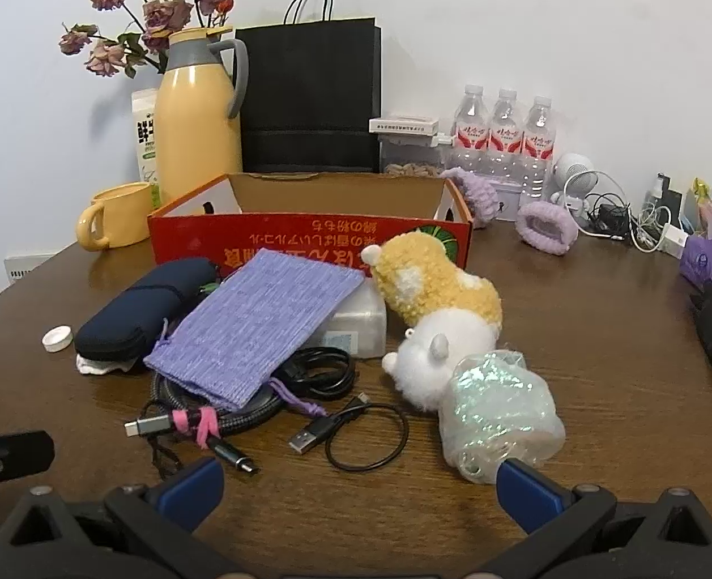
Which would the camera see as farther away: the purple knit pouch at pixel (258, 320) or the red cardboard box at pixel (304, 235)? Answer: red cardboard box
camera to the crinkly iridescent bag at pixel (497, 405) distance pls
Measure in centimeters. Answer: 18.5
Tell me the distance from the viewpoint to the navy case at pixel (140, 306). Measure in centimeters. Answer: 28.3
Of the two, the spot at pixel (339, 248) and the spot at pixel (208, 72), which one is farther back? Answer: spot at pixel (208, 72)
